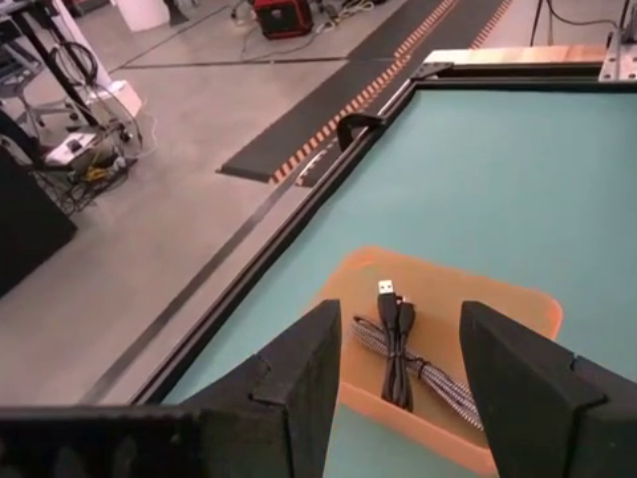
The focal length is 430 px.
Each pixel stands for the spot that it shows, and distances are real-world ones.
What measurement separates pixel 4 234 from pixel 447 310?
237.7 cm

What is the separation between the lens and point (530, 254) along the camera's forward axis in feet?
1.362

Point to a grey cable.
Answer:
(445, 387)

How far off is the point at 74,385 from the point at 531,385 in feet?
5.931

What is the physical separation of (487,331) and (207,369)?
38.9 centimetres

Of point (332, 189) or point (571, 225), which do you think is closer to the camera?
point (571, 225)

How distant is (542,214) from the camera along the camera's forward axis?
451mm

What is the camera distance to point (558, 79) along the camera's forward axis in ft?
2.112

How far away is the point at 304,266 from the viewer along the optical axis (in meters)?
0.503

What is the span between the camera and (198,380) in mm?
423

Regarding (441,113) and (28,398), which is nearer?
(441,113)

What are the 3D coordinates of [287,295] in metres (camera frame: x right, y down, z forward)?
(-0.033, 0.062, 0.476)

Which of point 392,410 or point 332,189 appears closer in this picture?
point 392,410

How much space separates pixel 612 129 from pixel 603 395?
1.987 ft

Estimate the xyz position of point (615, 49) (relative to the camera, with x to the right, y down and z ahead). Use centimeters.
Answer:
(43.5, -27.9, 58.7)

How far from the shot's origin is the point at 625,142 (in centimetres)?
49.8

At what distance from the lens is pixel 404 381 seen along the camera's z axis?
0.340 metres

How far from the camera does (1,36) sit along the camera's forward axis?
8.985 feet
